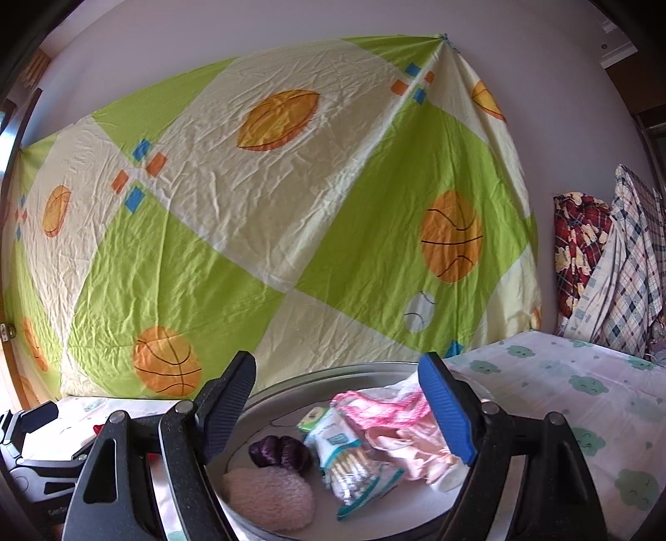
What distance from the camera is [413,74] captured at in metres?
0.391

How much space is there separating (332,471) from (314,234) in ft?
1.028

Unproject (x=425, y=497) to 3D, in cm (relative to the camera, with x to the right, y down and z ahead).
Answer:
(7.5, 17.8, 15.1)

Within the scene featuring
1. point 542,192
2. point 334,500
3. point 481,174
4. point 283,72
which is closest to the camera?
point 334,500

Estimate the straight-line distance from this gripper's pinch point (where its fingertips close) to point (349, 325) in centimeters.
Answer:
30.1

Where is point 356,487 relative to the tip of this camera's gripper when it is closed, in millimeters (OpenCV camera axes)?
(14, 118, 23)

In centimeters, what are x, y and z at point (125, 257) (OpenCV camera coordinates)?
(-37.0, -5.1, 33.5)

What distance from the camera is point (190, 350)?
1.224 ft

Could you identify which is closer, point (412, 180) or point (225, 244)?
point (225, 244)

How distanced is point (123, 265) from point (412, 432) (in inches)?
19.32

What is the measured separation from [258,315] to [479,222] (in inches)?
17.03

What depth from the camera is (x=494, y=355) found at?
0.393 metres

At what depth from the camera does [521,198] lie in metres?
0.408

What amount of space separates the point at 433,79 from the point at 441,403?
609mm

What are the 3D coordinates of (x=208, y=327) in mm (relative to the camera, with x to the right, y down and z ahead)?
(-206, 66, 373)

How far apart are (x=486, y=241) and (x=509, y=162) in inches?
7.71

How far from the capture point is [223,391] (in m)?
0.081

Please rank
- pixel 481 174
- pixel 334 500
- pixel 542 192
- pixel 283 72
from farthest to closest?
pixel 542 192
pixel 481 174
pixel 283 72
pixel 334 500

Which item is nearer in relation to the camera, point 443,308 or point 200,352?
point 200,352

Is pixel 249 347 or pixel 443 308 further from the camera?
pixel 443 308

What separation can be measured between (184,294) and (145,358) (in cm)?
15.5

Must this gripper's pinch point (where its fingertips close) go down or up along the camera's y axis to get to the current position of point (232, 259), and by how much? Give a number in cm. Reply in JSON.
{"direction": "up", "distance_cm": 7.9}

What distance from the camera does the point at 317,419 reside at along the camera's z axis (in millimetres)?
270

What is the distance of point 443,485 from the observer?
14.8 centimetres

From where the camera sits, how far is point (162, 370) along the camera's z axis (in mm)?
369

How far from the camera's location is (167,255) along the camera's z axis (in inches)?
13.71

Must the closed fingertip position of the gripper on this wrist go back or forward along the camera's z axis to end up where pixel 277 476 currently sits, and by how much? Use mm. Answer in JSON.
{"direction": "forward", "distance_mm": 42}
